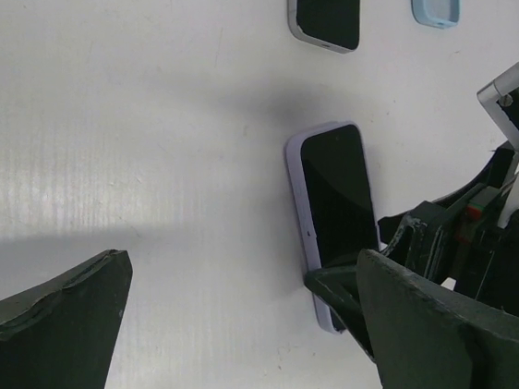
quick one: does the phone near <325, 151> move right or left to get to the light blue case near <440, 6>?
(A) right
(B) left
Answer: (A)
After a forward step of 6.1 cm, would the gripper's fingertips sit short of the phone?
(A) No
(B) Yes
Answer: (B)
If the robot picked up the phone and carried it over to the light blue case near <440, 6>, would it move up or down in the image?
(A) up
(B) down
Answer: (A)
